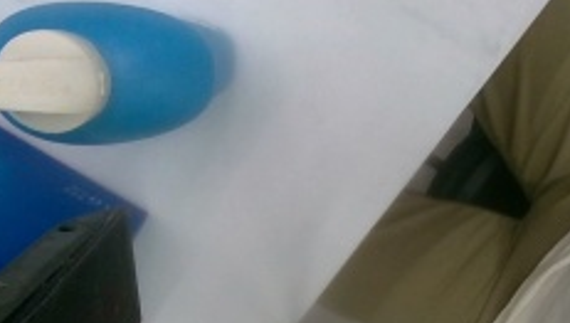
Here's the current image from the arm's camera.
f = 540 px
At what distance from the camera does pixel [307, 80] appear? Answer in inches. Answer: Roughly 14.3in.
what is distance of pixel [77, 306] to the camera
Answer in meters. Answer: The depth is 0.078m.
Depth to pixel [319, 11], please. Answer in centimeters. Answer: About 35.5cm.
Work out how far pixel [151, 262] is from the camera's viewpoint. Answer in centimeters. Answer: Somewhere near 39.0cm.
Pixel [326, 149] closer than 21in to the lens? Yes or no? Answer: yes
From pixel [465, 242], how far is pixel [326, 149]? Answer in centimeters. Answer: They're about 23.5cm apart.
